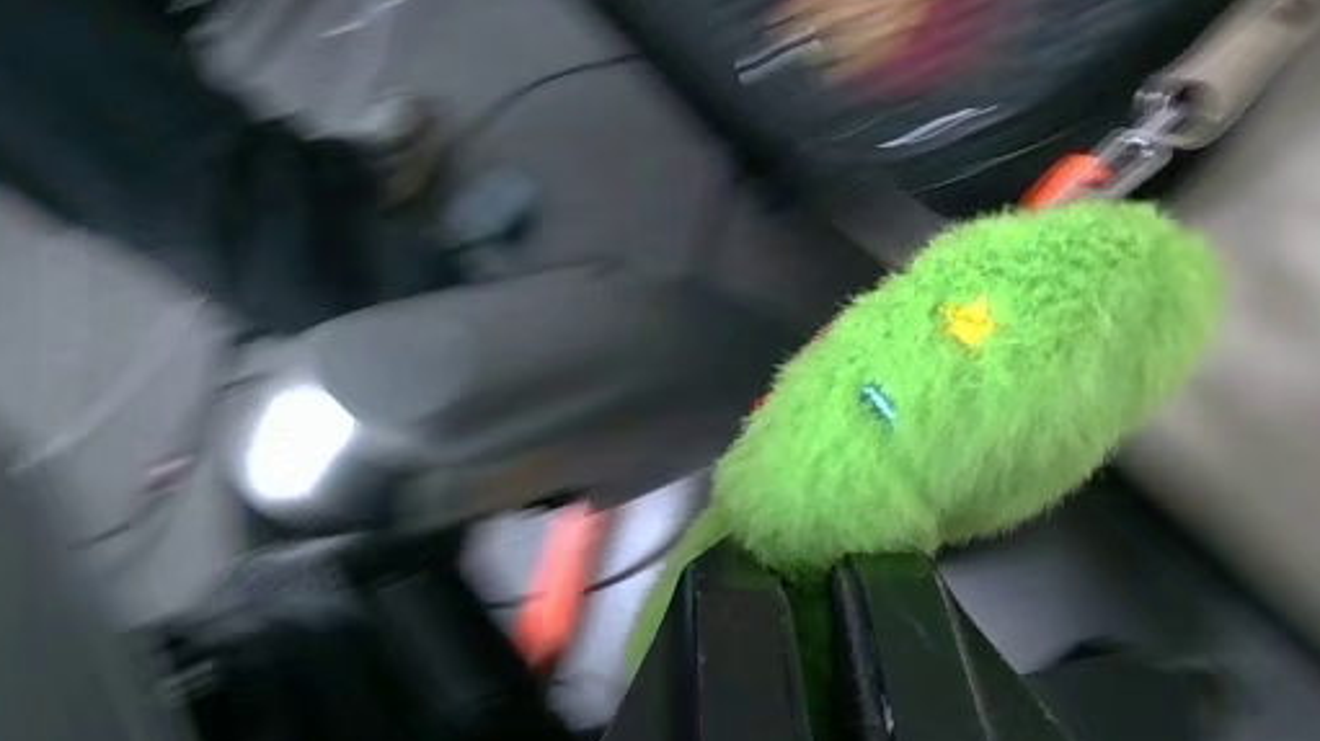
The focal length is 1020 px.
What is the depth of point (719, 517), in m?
0.091
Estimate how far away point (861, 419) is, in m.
0.084
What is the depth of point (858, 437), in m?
0.084
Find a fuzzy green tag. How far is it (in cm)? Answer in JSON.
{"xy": [982, 404], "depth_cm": 8.3}
